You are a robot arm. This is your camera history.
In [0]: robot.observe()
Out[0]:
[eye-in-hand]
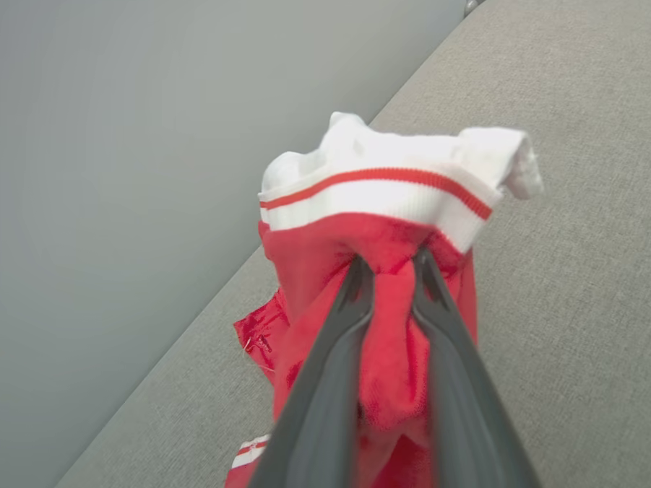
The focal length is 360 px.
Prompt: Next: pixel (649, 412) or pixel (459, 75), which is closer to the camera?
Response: pixel (649, 412)

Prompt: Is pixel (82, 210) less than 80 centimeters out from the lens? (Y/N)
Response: Y

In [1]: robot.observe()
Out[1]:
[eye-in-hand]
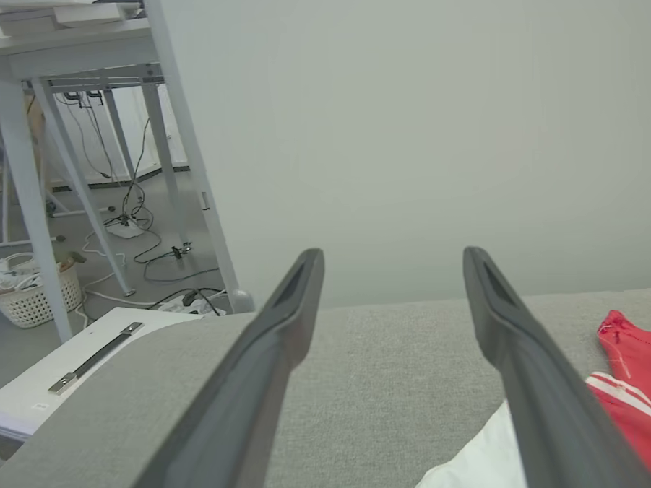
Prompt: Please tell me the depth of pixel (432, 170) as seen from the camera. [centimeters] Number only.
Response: 55.8

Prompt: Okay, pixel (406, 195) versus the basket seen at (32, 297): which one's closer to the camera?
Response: pixel (406, 195)

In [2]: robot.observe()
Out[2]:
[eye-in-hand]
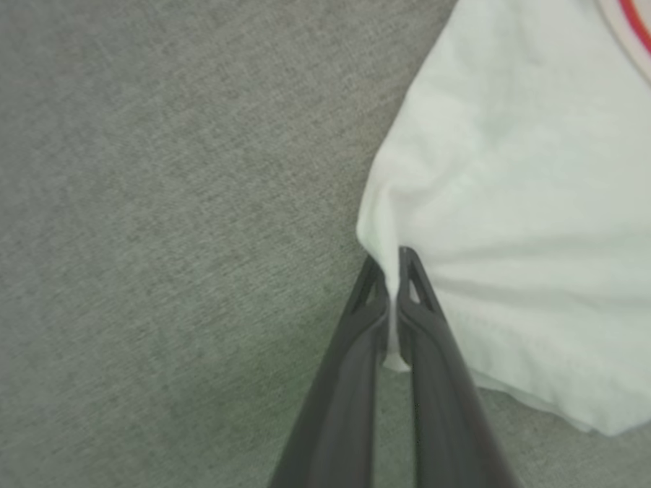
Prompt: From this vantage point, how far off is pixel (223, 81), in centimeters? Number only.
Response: 10.2

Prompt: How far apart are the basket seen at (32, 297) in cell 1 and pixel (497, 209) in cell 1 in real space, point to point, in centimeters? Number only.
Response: 137.0

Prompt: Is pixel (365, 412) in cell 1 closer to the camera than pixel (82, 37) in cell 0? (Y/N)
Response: Y

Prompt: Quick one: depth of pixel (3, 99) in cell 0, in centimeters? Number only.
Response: 33.6

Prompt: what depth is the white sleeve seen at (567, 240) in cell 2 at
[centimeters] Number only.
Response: 8.9

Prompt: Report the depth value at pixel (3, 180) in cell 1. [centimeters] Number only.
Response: 201.5

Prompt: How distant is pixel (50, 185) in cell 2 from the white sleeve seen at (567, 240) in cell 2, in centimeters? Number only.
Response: 15.2

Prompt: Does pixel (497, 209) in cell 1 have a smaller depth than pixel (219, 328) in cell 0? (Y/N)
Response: N

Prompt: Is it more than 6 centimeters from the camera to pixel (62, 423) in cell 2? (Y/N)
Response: Y

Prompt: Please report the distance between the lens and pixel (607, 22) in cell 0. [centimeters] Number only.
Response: 34.5

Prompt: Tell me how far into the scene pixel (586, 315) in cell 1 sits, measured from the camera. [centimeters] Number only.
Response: 35.0

